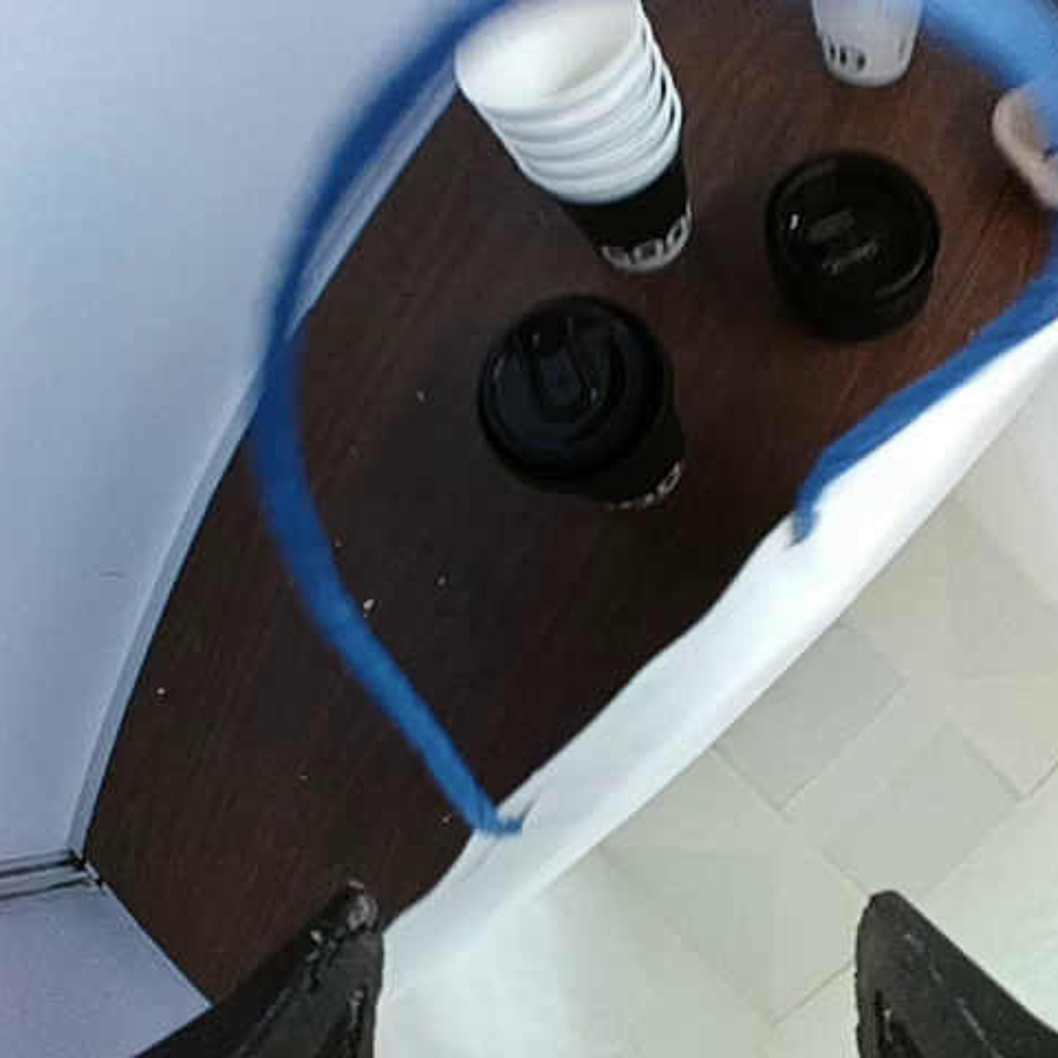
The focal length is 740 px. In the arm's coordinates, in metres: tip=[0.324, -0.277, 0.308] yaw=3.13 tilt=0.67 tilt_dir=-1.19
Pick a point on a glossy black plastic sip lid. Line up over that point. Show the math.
Glossy black plastic sip lid: pixel (849, 219)
Spot straight below the gripper: (784, 750)
Error right in the picture ≈ 0.054 m
Error up in the picture ≈ 0.269 m
Picture right, in the arm's axes = (cos(yaw), sin(yaw)) = (cos(3.13), sin(3.13)) = (-1.000, 0.012)
Picture up, in the arm's axes = (-sin(yaw), cos(yaw)) = (-0.012, -1.000)
Move = error right × picture right + error up × picture up = 0.054 × (-1.000, 0.012) + 0.269 × (-0.012, -1.000) = (-0.057, -0.268) m
Goal = tip + move = (0.324, -0.277) + (-0.057, -0.268) = (0.267, -0.545) m
Distance to move = √((-0.057)² + (-0.268)²) = 0.274 m
Lined up before moving (within 0.02 m)? 0.274 ≥ 0.02, so no
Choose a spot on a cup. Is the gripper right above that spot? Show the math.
Cup: pixel (565, 78)
Spot straight below the gripper: (784, 750)
Error right in the picture ≈ -0.061 m
Error up in the picture ≈ 0.288 m
Picture right, in the arm's axes = (cos(yaw), sin(yaw)) = (cos(3.13), sin(3.13)) = (-1.000, 0.012)
Picture up, in the arm's axes = (-sin(yaw), cos(yaw)) = (-0.012, -1.000)
Move = error right × picture right + error up × picture up = -0.061 × (-1.000, 0.012) + 0.288 × (-0.012, -1.000) = (0.058, -0.289) m
Goal = tip + move = (0.324, -0.277) + (0.058, -0.289) = (0.382, -0.566) m
Distance to move = √(0.058² + (-0.289)²) = 0.295 m
Lined up (within 0.02 m)? 0.295 ≥ 0.02, so no
